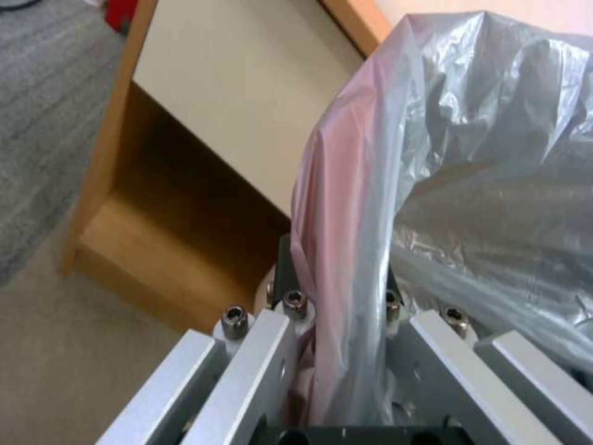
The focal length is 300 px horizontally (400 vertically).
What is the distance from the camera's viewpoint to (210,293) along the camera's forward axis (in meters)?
0.49

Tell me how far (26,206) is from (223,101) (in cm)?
36.5

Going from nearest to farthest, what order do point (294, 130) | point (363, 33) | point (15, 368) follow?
point (363, 33), point (294, 130), point (15, 368)

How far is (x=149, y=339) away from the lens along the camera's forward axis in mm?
460

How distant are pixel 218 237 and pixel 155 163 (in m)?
0.15

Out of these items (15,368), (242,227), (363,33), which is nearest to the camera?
(363,33)

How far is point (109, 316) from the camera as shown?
1.432 feet

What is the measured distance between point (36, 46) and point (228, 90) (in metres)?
0.54

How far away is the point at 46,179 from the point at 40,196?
28 mm

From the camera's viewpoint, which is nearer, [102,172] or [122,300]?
[102,172]

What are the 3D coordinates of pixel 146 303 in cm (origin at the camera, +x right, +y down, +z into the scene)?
(-22.7, 9.1, 45.4)

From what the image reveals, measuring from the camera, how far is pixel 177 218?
1.665 ft

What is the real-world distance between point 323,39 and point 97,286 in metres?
0.42

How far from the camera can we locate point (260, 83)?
0.27m

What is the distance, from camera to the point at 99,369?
40.2 cm

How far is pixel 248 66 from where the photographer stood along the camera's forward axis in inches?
10.18

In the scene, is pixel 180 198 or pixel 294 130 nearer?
pixel 294 130

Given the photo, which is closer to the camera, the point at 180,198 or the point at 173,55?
the point at 173,55

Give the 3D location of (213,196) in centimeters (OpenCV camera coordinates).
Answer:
(-16.2, -3.8, 59.0)

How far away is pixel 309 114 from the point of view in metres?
0.28

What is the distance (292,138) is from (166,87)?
4.72 inches

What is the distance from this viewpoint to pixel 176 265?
0.47m

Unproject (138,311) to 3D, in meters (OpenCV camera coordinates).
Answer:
(-0.244, 0.103, 0.465)
